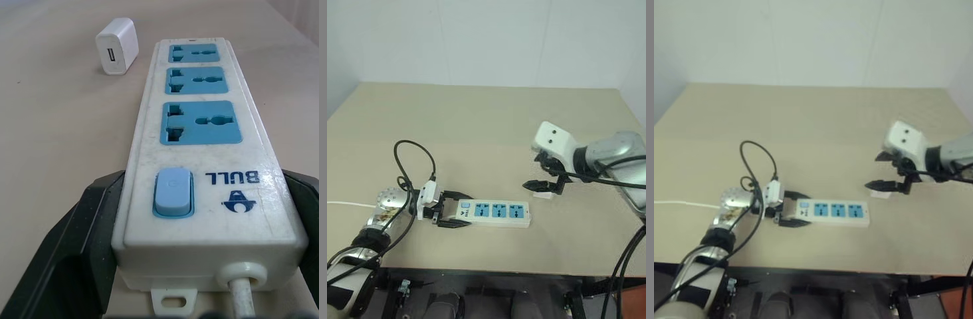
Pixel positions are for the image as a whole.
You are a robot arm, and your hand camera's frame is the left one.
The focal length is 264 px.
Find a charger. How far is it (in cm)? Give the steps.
Position in the image: (118, 55)
Opposite edges: (112, 20), (123, 74)
Size in the image = √((123 − 112)² + (74 − 20)²) = 55 px
Real size ≈ 4.8 cm
Distance from the camera = focal length × real size / size in the image = 264 × 4.8 / 55 = 23.0 cm
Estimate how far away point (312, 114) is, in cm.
16.7
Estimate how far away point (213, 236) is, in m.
0.072
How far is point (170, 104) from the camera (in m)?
0.124
